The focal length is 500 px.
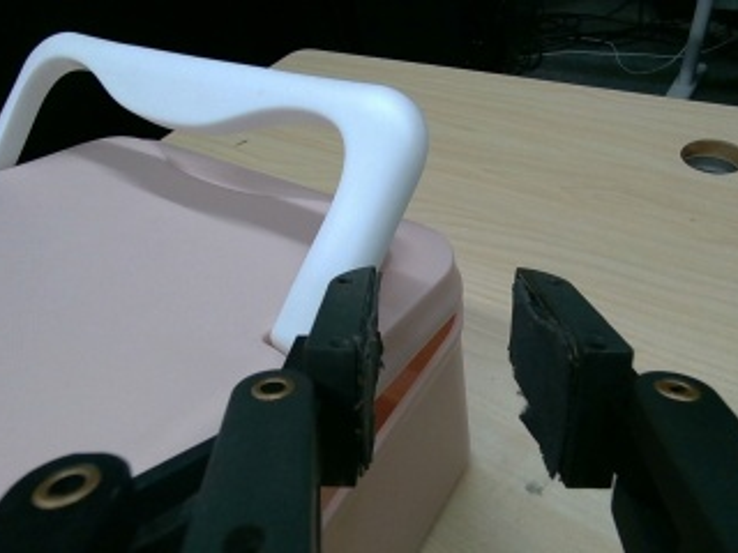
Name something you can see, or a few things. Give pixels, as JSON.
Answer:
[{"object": "handle", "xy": [360, 173]}]

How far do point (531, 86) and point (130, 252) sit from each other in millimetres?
471

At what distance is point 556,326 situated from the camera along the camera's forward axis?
80mm

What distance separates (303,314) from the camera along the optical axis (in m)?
0.111

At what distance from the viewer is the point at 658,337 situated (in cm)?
29.3

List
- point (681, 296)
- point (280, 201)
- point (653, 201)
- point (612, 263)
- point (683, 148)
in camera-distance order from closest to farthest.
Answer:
1. point (280, 201)
2. point (681, 296)
3. point (612, 263)
4. point (653, 201)
5. point (683, 148)

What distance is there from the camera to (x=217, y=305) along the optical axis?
0.477 feet

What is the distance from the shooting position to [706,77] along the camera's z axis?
1.540 m

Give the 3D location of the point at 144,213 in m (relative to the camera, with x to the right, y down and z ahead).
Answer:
(-0.086, -0.024, 0.198)

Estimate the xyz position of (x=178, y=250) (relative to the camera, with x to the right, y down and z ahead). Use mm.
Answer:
(-65, -9, 177)

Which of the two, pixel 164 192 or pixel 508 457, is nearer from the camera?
pixel 164 192

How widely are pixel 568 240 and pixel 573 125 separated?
158mm

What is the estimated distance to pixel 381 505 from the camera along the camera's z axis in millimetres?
178

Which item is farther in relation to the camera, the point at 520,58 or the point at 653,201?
the point at 520,58

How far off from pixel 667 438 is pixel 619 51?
2.082m

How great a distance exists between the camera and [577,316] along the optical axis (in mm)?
81

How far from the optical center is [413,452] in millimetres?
187

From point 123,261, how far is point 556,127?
1.346ft
